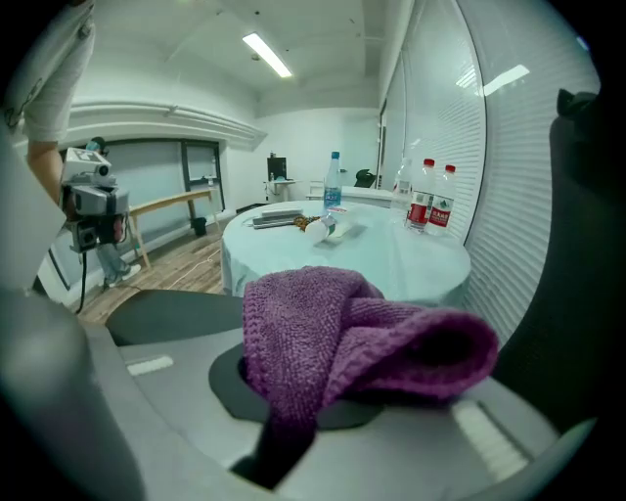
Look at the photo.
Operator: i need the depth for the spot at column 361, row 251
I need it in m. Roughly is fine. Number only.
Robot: 0.29
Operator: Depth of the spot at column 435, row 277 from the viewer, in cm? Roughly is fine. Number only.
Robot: 21
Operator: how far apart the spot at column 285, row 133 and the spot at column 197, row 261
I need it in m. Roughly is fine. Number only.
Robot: 3.54
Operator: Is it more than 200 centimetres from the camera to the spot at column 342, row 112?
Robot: Yes.
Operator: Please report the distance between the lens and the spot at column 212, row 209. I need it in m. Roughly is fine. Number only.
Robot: 2.32
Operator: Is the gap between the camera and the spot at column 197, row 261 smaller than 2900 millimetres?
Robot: Yes.
